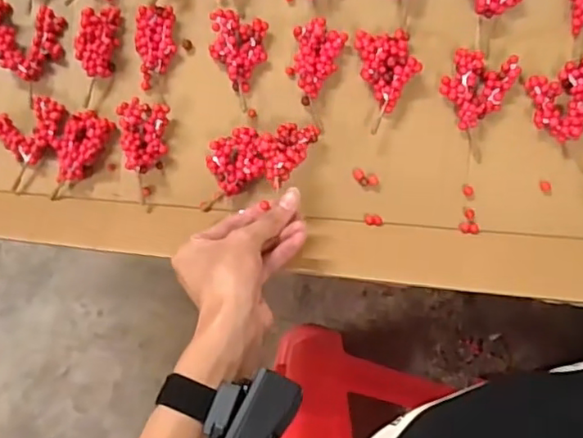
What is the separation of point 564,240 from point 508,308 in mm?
515

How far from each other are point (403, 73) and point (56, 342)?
82.5cm

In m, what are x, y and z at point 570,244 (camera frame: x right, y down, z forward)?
(0.226, 0.021, 0.500)

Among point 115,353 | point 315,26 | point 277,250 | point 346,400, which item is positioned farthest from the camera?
point 115,353

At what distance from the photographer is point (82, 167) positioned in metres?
0.543

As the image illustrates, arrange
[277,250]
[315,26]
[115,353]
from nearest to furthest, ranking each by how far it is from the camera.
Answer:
[277,250] → [315,26] → [115,353]

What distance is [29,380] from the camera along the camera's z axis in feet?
3.504

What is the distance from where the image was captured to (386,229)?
0.521 meters

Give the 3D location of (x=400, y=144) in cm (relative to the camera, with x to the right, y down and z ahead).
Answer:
(9.3, -6.3, 52.3)

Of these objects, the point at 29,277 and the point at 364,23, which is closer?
the point at 364,23

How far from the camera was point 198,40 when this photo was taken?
1.780 feet

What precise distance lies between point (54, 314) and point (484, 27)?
0.860 m

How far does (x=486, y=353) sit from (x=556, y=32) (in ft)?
2.012

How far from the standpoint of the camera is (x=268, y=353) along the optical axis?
1007 millimetres

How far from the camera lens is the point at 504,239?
0.508 m

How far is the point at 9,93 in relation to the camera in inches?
22.12

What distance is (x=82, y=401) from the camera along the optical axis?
105.0cm

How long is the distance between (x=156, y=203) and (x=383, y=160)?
0.204 m

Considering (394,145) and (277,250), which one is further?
(394,145)

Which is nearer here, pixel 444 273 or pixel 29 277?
pixel 444 273

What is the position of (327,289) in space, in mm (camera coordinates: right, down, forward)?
(59, 117, 1006)

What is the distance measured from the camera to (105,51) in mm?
530

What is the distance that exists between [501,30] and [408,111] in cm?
10.1
